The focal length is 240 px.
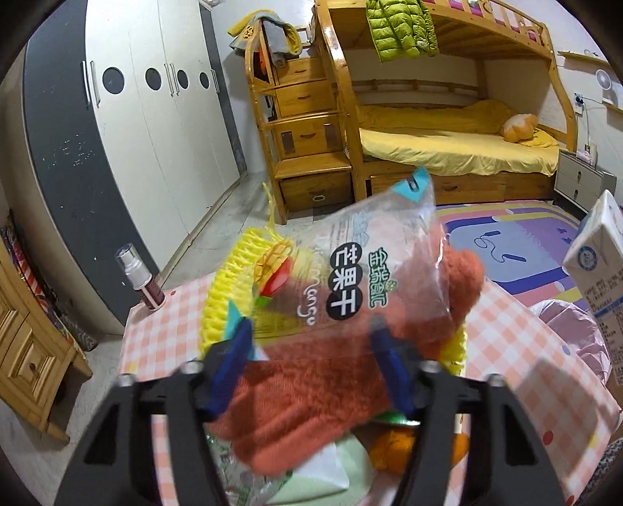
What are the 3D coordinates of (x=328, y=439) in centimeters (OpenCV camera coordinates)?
(1.0, 10.0, 10.9)

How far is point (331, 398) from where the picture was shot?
114 mm

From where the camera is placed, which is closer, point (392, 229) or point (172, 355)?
point (392, 229)

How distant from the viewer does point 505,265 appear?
75.7 cm

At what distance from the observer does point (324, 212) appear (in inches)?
53.96

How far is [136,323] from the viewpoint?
0.879ft

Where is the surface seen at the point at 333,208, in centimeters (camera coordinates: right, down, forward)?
(13.3, -32.6, 138.8)

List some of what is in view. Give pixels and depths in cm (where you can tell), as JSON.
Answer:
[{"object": "clear mango snack bag", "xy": [374, 264]}, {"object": "checkered table", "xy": [164, 331], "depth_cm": 24.8}, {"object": "orange fuzzy cloth", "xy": [312, 397], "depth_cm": 11.5}]

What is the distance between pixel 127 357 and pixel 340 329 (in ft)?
0.931

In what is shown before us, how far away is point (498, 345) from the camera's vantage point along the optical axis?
0.154 meters

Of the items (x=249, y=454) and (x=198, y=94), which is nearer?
(x=249, y=454)

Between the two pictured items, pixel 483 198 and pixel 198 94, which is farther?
pixel 198 94

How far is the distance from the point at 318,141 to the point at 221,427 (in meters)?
1.533

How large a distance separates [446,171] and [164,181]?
5.171 feet

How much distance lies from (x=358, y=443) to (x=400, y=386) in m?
0.076

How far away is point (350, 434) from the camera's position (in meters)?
0.115

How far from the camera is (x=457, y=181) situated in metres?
1.113

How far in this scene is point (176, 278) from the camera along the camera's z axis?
3.716 ft
